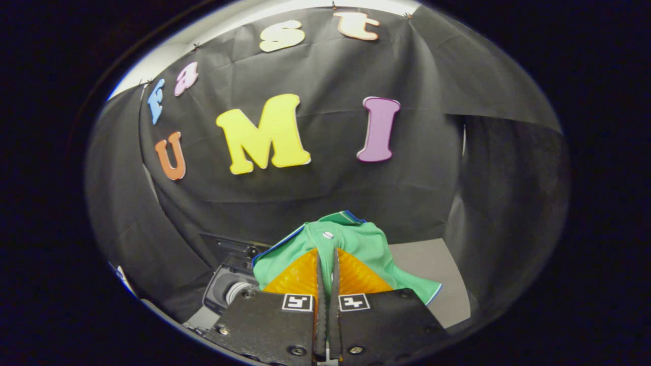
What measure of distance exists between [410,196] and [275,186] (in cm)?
56.2

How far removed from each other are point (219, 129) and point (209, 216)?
553 mm

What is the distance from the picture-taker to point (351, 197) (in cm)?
65.2

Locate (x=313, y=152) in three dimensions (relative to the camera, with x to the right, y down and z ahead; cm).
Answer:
(-6.2, -13.2, 57.5)

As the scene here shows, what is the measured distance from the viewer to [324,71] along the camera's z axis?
433 millimetres

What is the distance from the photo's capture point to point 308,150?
0.570 m

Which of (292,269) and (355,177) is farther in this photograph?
(355,177)

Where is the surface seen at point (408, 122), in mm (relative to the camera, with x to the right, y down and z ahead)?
(288, -264, 515)

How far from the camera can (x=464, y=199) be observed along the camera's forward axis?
54.1 cm

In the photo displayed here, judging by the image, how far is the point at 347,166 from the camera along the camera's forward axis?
597 mm

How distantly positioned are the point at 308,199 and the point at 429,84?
74.5cm

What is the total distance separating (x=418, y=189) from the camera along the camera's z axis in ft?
2.025

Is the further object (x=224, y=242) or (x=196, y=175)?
(x=196, y=175)

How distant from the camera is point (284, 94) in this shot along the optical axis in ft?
1.551

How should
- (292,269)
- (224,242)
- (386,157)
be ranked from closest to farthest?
(292,269)
(224,242)
(386,157)

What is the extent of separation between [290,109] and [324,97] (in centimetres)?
12.8

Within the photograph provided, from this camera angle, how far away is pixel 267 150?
0.567 metres
